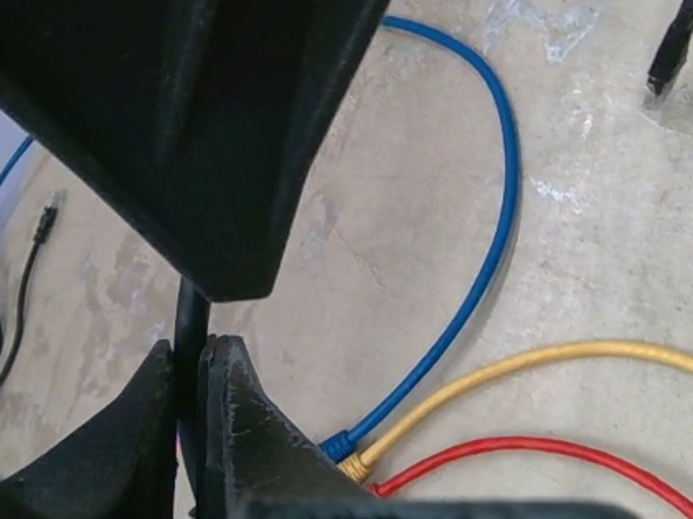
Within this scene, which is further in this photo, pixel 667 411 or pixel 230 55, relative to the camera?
pixel 667 411

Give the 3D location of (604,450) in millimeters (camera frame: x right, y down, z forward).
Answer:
(100, 75, 301)

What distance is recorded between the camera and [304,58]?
0.334ft

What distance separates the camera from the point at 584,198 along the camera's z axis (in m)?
0.336

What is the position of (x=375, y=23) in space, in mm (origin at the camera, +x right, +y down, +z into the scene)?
(4, -31, 94)

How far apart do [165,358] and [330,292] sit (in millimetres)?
273

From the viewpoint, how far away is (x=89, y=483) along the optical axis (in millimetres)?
73

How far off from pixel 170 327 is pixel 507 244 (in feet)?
0.739

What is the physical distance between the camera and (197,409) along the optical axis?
0.123m

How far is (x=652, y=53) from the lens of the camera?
336mm

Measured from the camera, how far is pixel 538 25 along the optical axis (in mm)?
369

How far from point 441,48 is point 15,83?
0.343m

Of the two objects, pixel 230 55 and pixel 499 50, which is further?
pixel 499 50

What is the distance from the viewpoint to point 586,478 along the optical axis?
0.308 metres

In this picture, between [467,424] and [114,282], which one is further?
[114,282]

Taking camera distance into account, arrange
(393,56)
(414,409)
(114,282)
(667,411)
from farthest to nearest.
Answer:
(114,282) > (393,56) > (414,409) > (667,411)

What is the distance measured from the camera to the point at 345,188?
1.342 feet

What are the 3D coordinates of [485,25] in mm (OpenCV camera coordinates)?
(72, -125, 386)

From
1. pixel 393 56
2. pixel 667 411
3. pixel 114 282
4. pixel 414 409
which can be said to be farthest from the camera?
pixel 114 282

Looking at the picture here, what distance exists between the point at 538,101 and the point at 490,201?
54 millimetres

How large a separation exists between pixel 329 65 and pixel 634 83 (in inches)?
10.86

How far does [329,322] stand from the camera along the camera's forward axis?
1.292 ft

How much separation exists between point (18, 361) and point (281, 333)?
266mm
